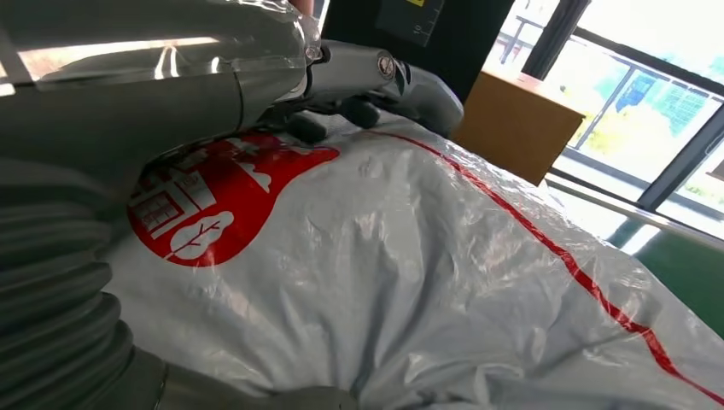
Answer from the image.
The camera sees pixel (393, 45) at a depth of 31.4 centimeters.
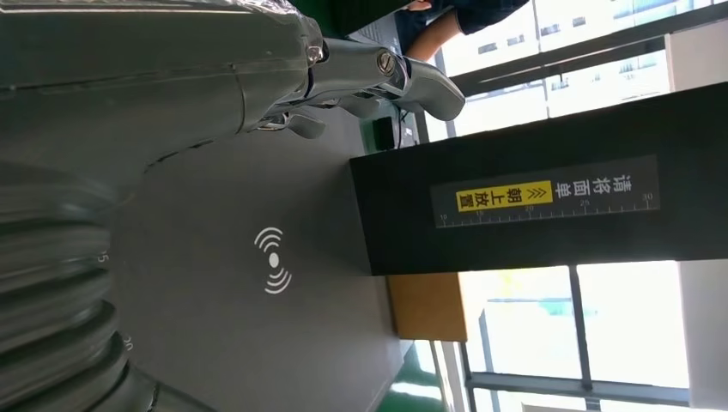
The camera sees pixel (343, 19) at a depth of 51.4 centimeters.
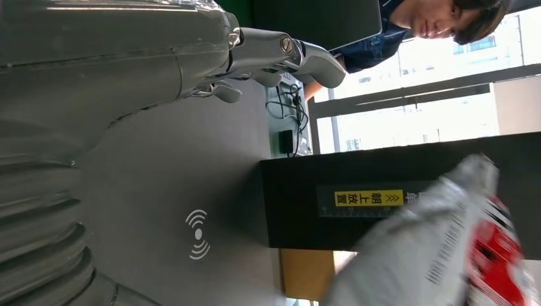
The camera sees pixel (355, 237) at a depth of 39.0 centimeters.
